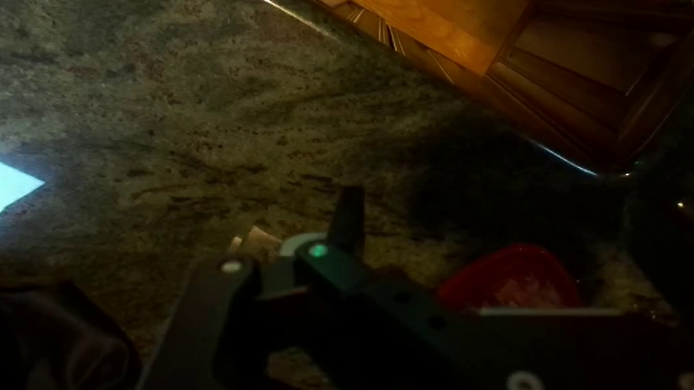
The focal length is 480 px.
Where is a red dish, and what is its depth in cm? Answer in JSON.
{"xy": [518, 277], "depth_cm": 52.2}
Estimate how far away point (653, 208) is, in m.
0.141
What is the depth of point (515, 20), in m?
1.359
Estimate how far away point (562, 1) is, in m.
1.042
